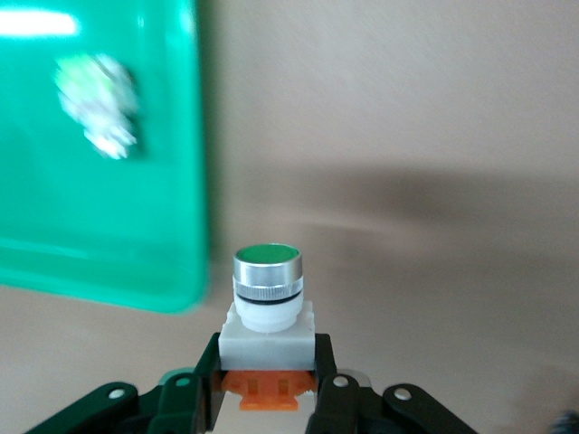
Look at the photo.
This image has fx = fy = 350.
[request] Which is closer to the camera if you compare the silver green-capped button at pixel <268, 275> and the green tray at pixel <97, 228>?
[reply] The silver green-capped button.
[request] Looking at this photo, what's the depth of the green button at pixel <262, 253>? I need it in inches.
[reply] 5.7 in.
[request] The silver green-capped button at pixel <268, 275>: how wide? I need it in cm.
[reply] 2.7 cm.
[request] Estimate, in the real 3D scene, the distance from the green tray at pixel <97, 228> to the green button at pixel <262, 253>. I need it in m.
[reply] 0.220 m.
